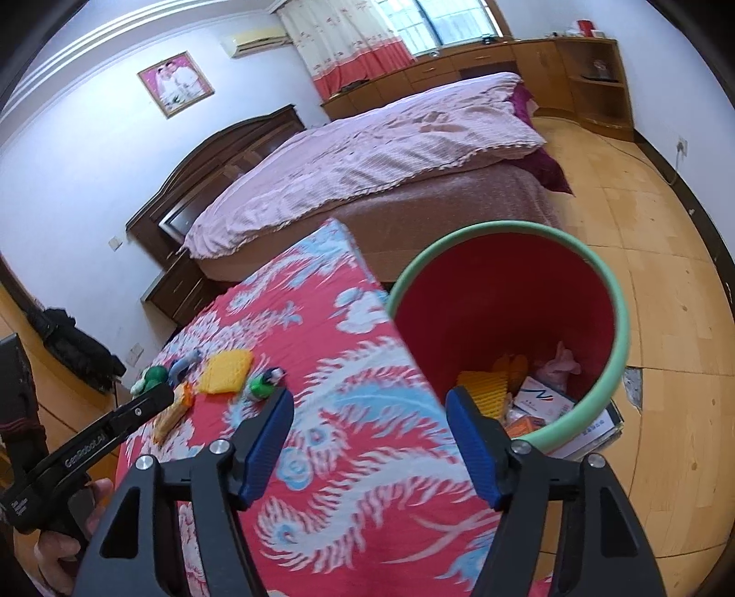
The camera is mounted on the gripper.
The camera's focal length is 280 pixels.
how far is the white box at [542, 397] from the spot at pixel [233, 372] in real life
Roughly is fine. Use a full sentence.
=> The spot at pixel [233, 372] and the white box at [542, 397] are 40 cm apart.
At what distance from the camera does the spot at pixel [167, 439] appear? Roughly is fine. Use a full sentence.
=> The spot at pixel [167, 439] sits 29 cm from the camera.
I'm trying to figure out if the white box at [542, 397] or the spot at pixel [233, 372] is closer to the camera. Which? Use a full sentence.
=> The white box at [542, 397] and the spot at pixel [233, 372] differ in depth, and the closer of them is the spot at pixel [233, 372].
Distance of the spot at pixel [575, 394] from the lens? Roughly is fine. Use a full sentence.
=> Measured from the camera, the spot at pixel [575, 394] is 31 cm away.
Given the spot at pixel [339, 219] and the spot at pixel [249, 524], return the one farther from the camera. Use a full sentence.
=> Of the two, the spot at pixel [339, 219] and the spot at pixel [249, 524], the farther is the spot at pixel [339, 219].
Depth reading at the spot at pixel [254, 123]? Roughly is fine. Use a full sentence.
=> The spot at pixel [254, 123] is at a depth of 207 cm.
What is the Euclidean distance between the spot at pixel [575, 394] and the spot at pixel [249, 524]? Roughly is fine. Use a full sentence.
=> From the spot at pixel [575, 394] to the spot at pixel [249, 524] it is 42 cm.
